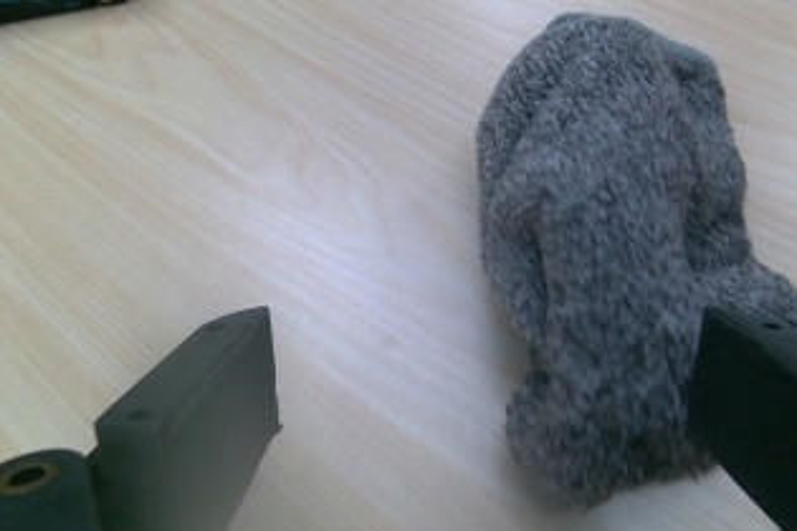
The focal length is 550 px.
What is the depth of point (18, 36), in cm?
26.7
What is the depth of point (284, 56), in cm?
24.8
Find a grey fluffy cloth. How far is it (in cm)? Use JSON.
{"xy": [616, 244], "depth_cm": 13.5}
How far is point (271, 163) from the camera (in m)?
0.222
